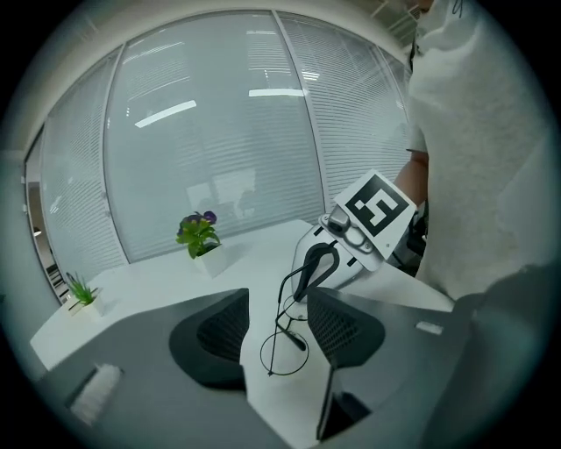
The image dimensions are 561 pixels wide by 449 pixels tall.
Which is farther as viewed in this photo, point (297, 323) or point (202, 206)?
point (202, 206)

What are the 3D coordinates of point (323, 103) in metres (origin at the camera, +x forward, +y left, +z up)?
(0.557, -0.233, 0.654)

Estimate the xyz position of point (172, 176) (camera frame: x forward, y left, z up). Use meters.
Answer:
(0.454, 0.465, 0.200)

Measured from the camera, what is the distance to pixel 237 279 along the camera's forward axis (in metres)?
0.273

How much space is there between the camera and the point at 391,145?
0.744m

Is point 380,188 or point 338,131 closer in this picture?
point 380,188

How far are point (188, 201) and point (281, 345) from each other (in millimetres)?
595

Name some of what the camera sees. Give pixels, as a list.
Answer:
- grassy green sprig [77,287]
- small white pot [88,309]

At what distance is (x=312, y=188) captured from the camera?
63.4 centimetres

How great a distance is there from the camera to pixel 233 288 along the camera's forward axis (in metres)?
0.248

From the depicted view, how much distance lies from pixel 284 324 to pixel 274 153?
0.604 m

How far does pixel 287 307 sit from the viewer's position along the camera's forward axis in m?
0.188

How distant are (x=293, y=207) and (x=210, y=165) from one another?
41.4 cm

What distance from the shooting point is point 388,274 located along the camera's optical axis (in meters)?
0.197

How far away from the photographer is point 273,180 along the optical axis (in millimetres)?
577

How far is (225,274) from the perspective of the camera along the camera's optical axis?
0.295 m

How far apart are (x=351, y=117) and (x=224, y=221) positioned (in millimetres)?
926

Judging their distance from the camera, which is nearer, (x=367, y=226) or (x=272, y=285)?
(x=367, y=226)
